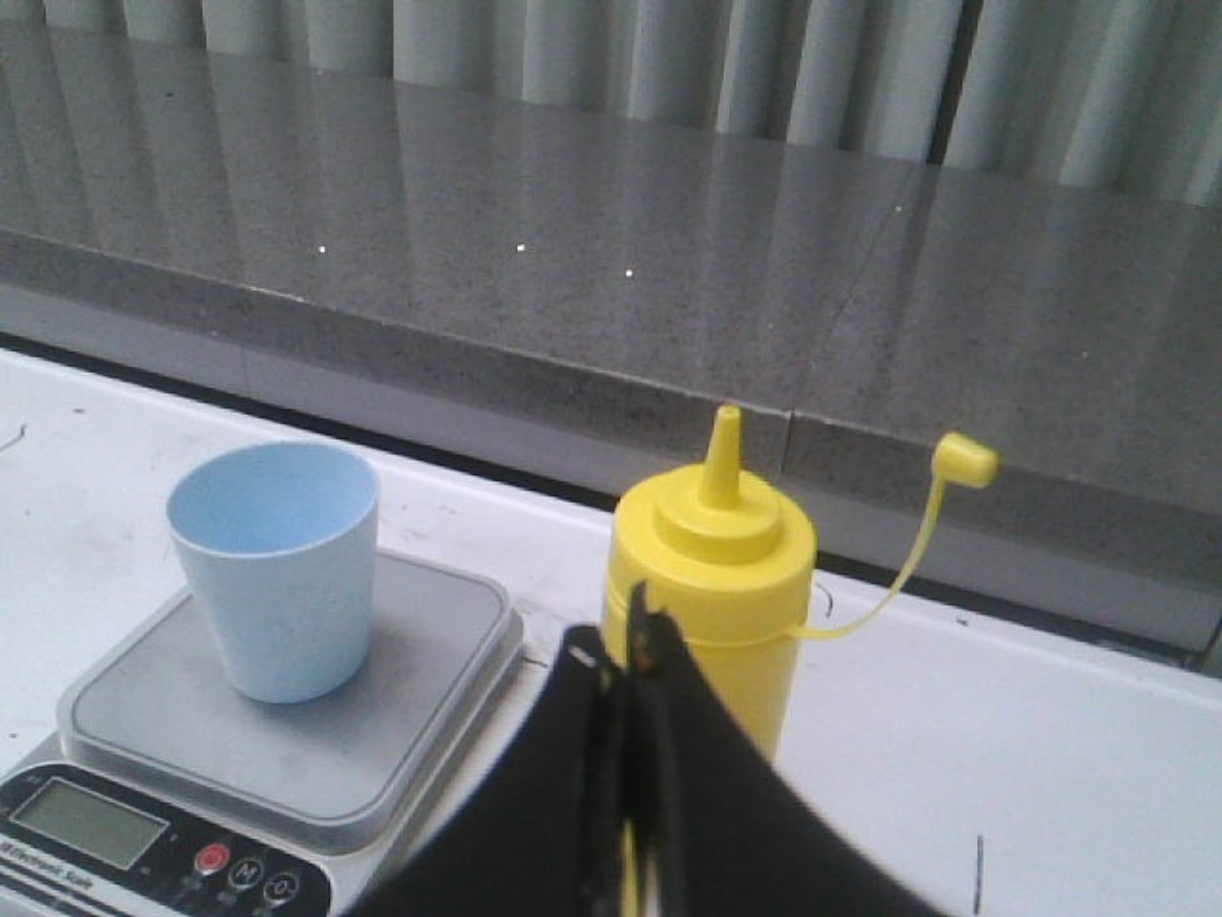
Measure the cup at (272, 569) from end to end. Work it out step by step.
Physical size ~ 10.1 cm
Endpoints: (272, 444), (272, 702)
Size in the image = 702 - 444 = 258 px
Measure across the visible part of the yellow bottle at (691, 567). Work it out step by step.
Physical size ~ 5.9 cm
Endpoints: (611, 550), (809, 594)
Size in the image = sqrt((809 - 611)**2 + (594 - 550)**2) = 203 px
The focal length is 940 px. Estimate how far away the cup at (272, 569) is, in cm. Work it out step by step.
Distance from the camera = focal length * physical size / size in the image = 940 * 10.1 / 258 = 36.8 cm
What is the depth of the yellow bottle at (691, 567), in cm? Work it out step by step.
Distance from the camera = focal length * physical size / size in the image = 940 * 5.9 / 203 = 27.3 cm
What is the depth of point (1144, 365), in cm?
58.5
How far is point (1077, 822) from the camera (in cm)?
39.8
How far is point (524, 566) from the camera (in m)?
0.52
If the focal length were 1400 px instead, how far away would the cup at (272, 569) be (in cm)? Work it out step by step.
Distance from the camera = focal length * physical size / size in the image = 1400 * 10.1 / 258 = 54.8 cm
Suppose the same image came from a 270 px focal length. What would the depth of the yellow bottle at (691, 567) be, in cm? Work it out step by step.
Distance from the camera = focal length * physical size / size in the image = 270 * 5.9 / 203 = 7.8 cm
